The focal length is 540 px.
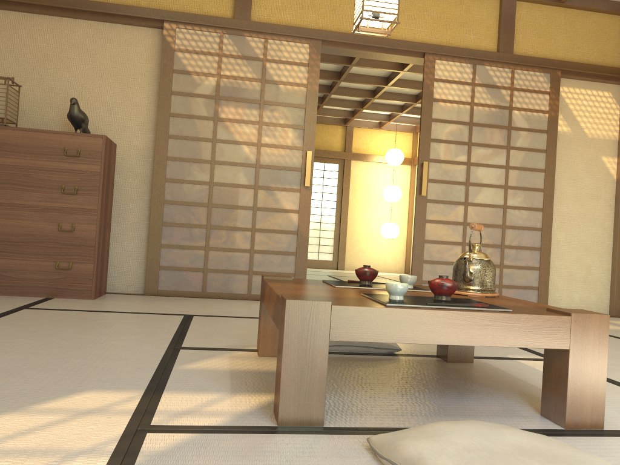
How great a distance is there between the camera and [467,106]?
4.83m

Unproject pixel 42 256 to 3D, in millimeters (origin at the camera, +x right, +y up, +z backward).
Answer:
(-1898, -169, -3803)

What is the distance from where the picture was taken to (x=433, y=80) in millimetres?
4773

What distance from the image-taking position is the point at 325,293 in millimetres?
1855

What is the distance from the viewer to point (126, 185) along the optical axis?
4461 millimetres

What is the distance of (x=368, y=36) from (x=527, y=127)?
1672mm

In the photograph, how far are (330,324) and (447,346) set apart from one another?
1.17m

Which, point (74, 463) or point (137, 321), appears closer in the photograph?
point (74, 463)

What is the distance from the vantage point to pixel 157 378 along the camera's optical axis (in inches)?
74.6

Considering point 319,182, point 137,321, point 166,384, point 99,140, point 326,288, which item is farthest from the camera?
point 319,182

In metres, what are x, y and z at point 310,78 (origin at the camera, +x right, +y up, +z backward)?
(0.01, 1.32, -4.60)

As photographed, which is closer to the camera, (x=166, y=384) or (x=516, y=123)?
(x=166, y=384)

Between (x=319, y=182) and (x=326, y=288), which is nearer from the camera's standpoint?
(x=326, y=288)

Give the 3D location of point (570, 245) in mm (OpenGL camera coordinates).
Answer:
(2469, -123, -5087)

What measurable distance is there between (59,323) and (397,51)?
11.6ft

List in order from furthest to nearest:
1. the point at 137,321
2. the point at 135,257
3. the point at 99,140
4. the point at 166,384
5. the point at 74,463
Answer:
the point at 135,257
the point at 99,140
the point at 137,321
the point at 166,384
the point at 74,463

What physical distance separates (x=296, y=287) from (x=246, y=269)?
2536mm

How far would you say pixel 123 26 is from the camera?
4470 mm

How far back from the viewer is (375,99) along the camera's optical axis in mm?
9210

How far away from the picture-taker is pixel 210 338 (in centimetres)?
268

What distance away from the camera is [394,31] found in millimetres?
4833

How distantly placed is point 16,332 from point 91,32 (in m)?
2.87

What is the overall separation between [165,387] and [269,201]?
288cm
